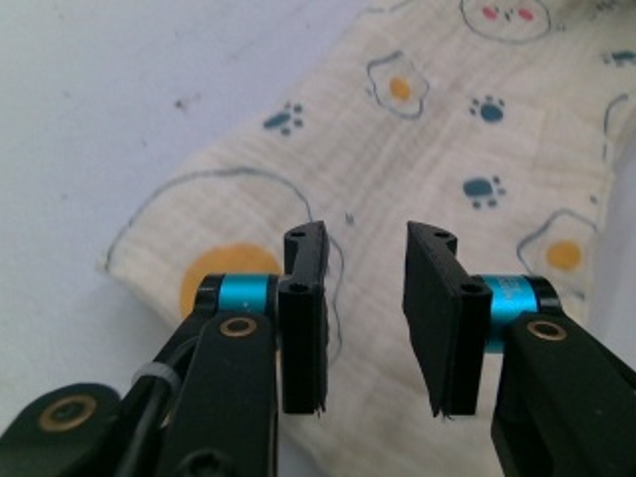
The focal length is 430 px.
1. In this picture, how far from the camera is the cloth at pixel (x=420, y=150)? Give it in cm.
17.5
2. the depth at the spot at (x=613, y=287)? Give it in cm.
14.7
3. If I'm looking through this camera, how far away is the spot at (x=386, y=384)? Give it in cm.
13.1
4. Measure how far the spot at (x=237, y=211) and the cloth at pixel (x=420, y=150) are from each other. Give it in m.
0.081
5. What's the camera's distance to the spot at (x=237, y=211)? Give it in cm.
14.2
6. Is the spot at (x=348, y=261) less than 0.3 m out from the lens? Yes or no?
yes
